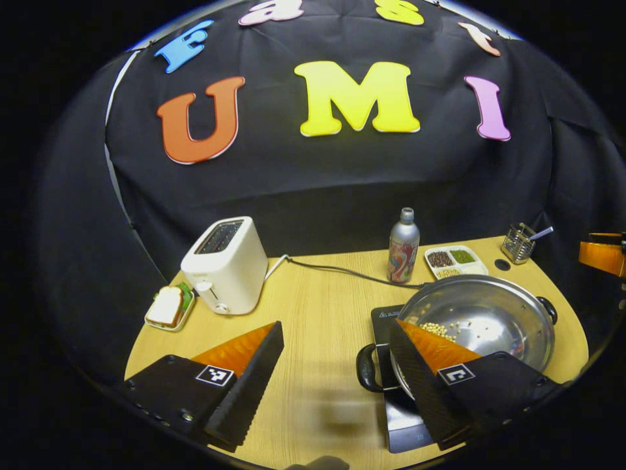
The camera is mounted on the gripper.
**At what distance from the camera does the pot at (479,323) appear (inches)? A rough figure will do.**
The depth is 9 in.

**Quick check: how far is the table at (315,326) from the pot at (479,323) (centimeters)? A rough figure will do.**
Roughly 27 cm in a straight line.

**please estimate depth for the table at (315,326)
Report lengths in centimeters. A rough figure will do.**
Depth: 32 cm.

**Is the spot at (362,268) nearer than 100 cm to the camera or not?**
Yes

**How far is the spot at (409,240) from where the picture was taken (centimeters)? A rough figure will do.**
About 34 cm.

